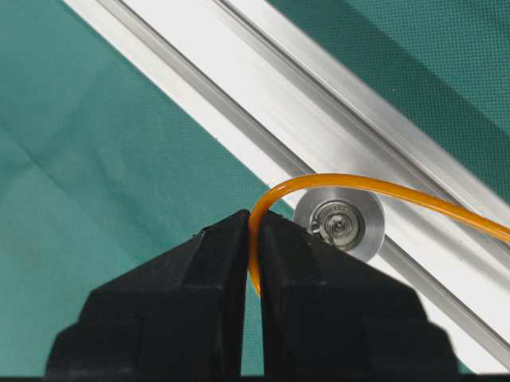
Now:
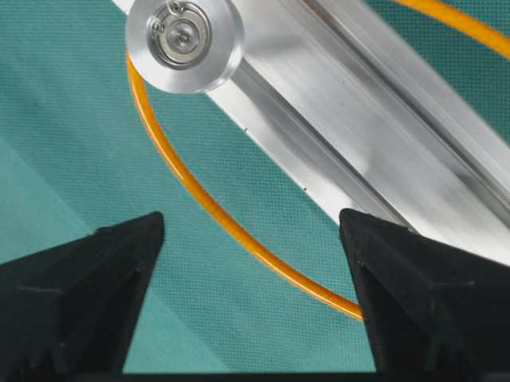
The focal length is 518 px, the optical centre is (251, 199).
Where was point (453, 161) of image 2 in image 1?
out of view
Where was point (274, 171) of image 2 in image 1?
hidden
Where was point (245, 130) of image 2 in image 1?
hidden
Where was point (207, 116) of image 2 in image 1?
hidden
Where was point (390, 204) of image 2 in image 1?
[506, 341]
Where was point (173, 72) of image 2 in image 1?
hidden
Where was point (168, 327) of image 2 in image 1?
out of view
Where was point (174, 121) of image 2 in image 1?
hidden
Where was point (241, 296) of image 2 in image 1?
out of view
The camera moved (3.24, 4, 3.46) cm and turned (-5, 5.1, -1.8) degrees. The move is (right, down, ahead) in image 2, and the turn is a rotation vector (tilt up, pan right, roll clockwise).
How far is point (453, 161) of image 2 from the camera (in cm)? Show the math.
In image 1: out of view, so can't triangulate
Estimated depth ~ 18.0 cm
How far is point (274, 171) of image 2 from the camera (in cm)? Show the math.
In image 1: hidden, so can't triangulate
Estimated depth ~ 22.0 cm
